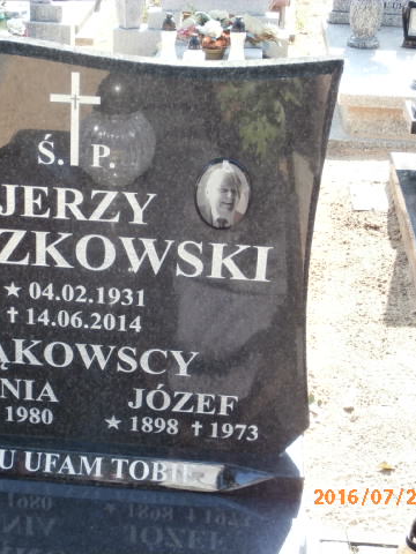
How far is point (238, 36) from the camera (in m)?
4.918
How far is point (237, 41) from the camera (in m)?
4.918
